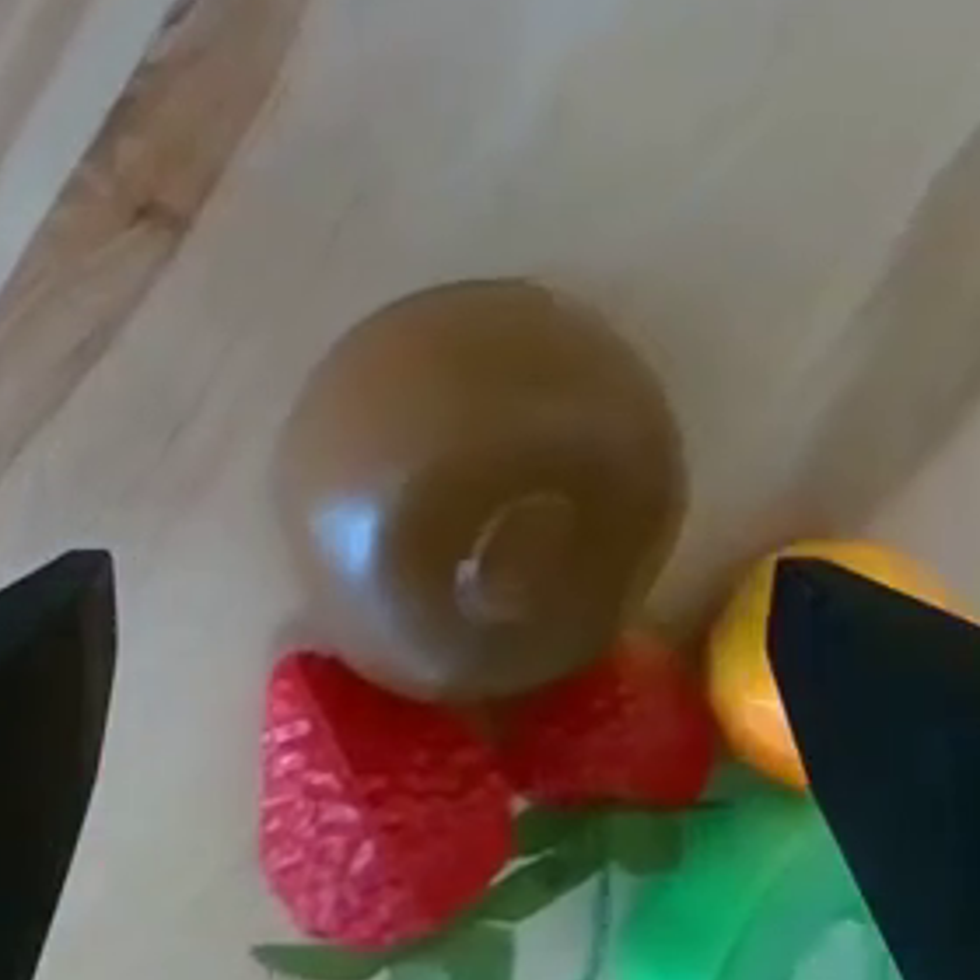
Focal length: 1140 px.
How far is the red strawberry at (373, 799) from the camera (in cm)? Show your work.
Real size ~ 3.0 cm
Endpoints: (260, 799), (509, 799)
Apparent size = 509 - 260 = 249 px
Depth = focal length * real size / apparent size = 1140 * 3.0 / 249 = 13.7 cm
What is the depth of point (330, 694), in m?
0.139
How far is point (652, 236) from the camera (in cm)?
14.7
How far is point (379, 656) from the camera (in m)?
0.128
